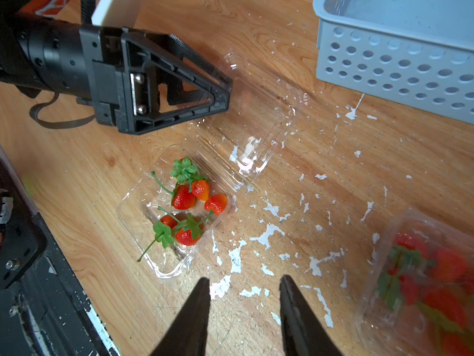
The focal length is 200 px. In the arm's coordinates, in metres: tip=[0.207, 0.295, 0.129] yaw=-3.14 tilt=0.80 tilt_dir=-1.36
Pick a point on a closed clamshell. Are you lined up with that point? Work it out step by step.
Closed clamshell: pixel (448, 277)
Spot straight below the gripper: (270, 265)
Error right in the image ~ 0.153 m
Error up in the image ~ -0.004 m
Image right, in the arm's axes = (cos(yaw), sin(yaw)) = (cos(-3.14), sin(-3.14)) = (-1.000, -0.002)
Image up, in the arm's axes = (-sin(yaw), cos(yaw)) = (0.002, -1.000)
Move = error right * image right + error up * image up = 0.153 * (-1.000, -0.002) + (-0.004) * (0.002, -1.000) = (-0.153, 0.004) m
Target = tip + move = (0.207, 0.295) + (-0.153, 0.004) = (0.054, 0.299) m
Length of the move = sqrt((-0.153)**2 + 0.004**2) = 0.153 m
Lined up (within 0.02 m)? 0.153 >= 0.02, so no
